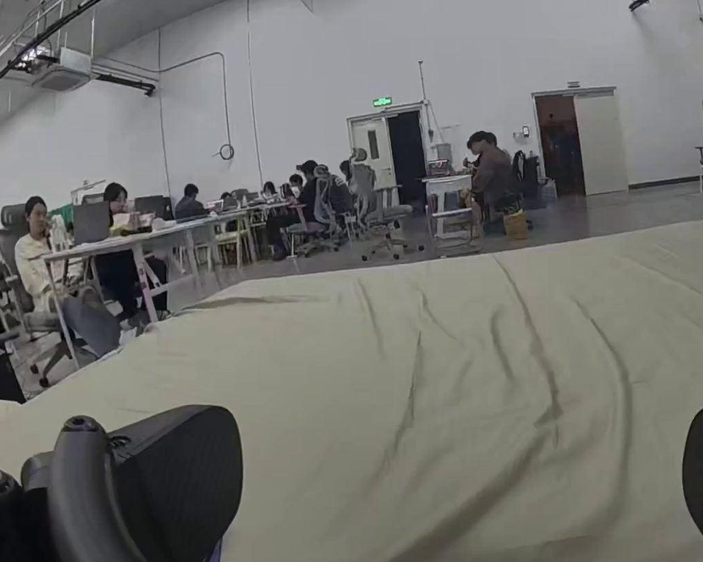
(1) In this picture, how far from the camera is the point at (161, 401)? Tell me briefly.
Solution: It's about 0.67 m away.
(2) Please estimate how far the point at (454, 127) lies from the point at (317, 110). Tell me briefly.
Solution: Looks like 2.66 m.
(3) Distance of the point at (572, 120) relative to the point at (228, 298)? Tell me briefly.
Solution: Looks like 7.00 m.
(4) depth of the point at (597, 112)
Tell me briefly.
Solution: The depth is 5.69 m.
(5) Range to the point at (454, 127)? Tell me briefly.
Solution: The point at (454, 127) sits about 6.51 m away.
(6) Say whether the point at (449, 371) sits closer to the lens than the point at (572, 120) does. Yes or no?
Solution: yes
